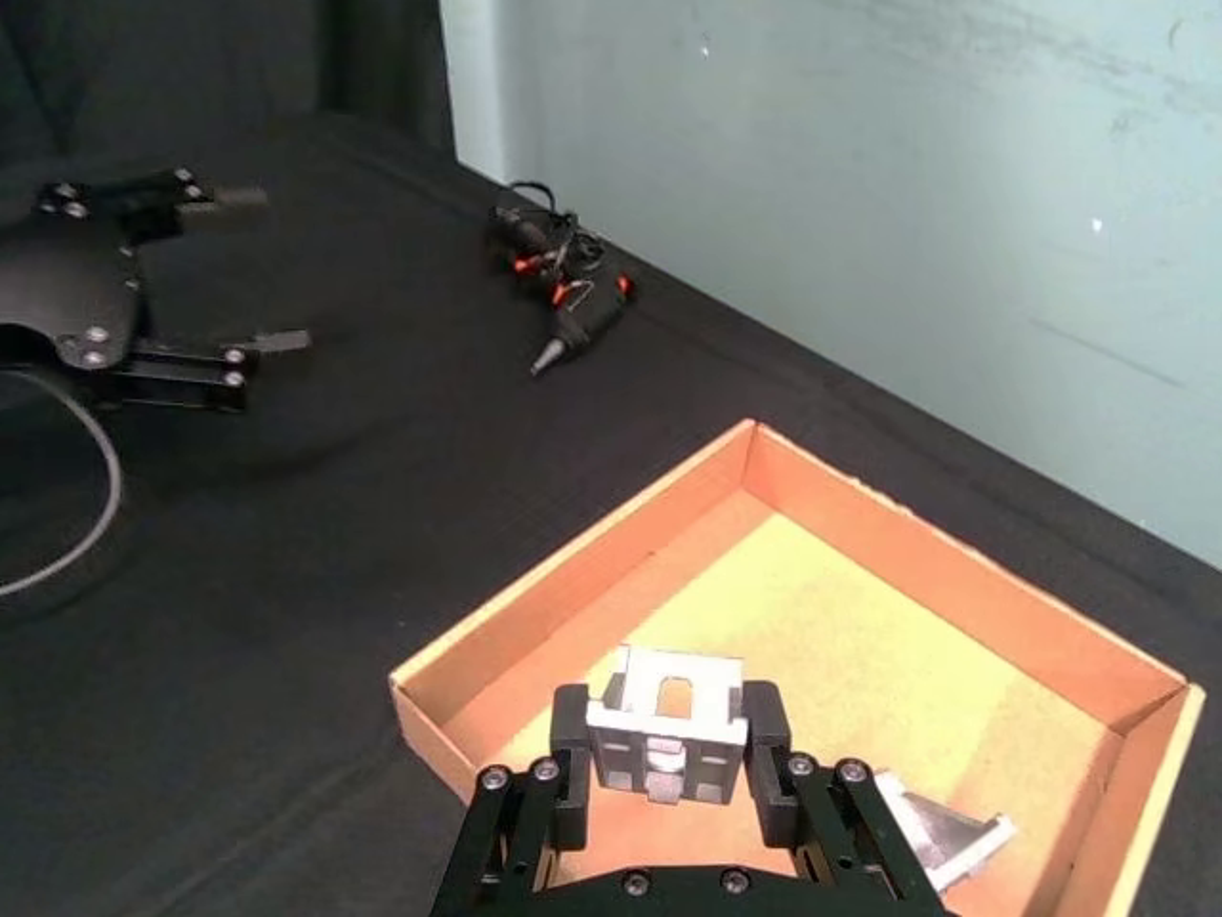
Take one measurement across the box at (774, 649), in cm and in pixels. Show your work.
Real size ≈ 23.4 cm
Edge pixels: (508, 586), (1186, 747)
Size in the image = √((1186 − 508)² + (747 − 586)²) = 697 px
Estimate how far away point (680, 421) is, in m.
0.413
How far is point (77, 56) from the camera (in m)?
0.643
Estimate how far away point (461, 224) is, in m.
0.560
